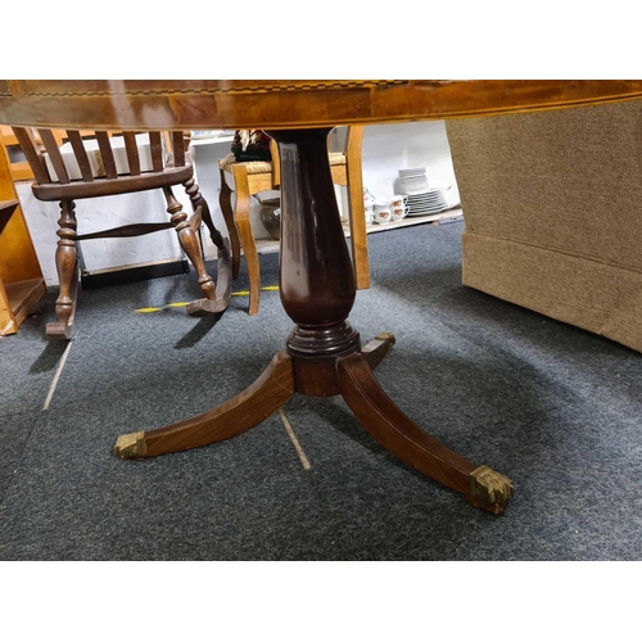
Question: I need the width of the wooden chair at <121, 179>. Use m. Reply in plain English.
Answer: Something like 0.64m.

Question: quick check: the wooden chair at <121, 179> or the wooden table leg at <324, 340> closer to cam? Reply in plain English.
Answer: The wooden table leg.

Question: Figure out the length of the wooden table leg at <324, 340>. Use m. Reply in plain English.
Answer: Probably 0.84m.

